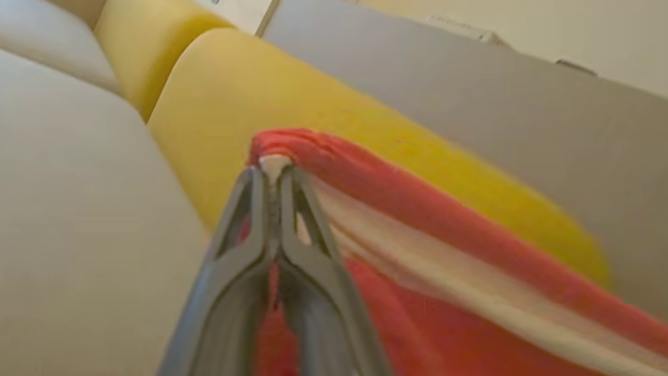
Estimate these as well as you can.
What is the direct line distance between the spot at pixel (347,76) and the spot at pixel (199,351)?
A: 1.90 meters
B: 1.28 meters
B
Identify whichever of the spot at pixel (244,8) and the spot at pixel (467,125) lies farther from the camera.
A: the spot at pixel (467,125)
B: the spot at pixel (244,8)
B
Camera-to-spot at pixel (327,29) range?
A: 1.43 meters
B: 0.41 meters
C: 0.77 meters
A
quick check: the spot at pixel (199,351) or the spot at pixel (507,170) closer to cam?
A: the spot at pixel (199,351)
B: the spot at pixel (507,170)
A
